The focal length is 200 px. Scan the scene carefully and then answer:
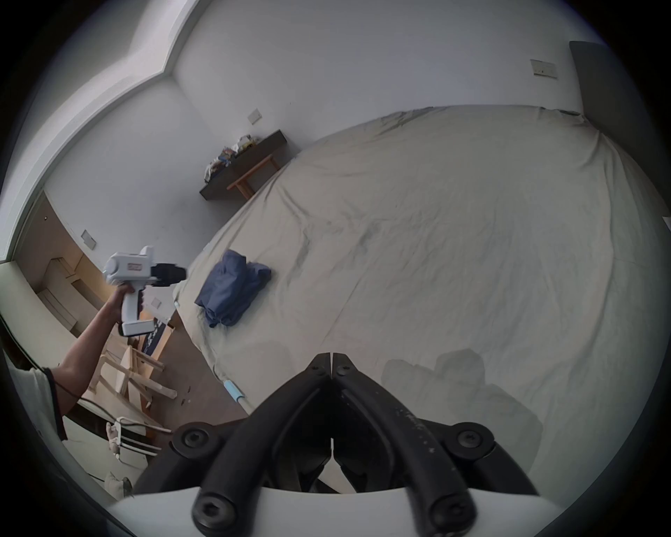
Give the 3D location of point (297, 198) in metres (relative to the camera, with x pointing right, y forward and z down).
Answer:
(-0.134, 0.655, -0.247)

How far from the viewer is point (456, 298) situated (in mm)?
212

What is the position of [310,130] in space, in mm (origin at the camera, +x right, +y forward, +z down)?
(-209, 1354, -1122)

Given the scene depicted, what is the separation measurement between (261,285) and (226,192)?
2.179 metres

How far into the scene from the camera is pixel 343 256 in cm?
35.0

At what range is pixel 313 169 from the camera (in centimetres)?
81.1

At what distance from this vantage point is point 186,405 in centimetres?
91.4

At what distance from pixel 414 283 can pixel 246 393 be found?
0.304 meters

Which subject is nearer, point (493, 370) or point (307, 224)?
point (493, 370)

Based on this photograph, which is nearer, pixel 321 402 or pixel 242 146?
pixel 321 402

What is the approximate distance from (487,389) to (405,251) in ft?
0.726

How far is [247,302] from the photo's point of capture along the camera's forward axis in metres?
0.393

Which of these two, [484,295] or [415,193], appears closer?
[484,295]

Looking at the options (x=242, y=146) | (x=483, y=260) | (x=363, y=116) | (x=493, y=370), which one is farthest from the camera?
(x=242, y=146)

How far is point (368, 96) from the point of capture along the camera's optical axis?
3.112 ft

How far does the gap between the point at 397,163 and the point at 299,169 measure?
0.608 meters

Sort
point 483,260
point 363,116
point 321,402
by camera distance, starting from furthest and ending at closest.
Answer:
point 363,116
point 483,260
point 321,402

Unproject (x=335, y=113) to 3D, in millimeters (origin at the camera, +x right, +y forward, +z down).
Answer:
(-4, 1147, -1119)

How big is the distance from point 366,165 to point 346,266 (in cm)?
41.8

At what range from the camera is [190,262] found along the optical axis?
1.798m

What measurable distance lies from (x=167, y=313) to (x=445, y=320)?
8.051 feet

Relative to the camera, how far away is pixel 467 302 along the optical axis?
0.202m

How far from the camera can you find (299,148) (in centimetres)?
154.6
